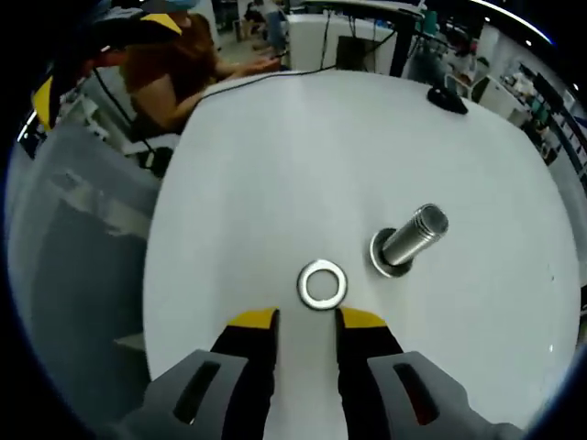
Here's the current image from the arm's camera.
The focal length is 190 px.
Range to the upright bolt at (410, 236)? A rough figure will do. 92 mm
What's the distance from my viewpoint to the loose washer at (323, 284)? A rough figure will do. 132 mm
In terms of distance from the camera, by what margin does the surface at (164, 239) exceed the surface at (423, 281)? A rough figure will do. 23 mm
the surface at (326, 215) further from lens than the surface at (303, 357) yes
Could you check which is nearer to the camera, the surface at (310, 61) or the surface at (301, 245)? the surface at (301, 245)
At what distance from the camera does the surface at (286, 104) appear? A rough figure will do. 231 mm
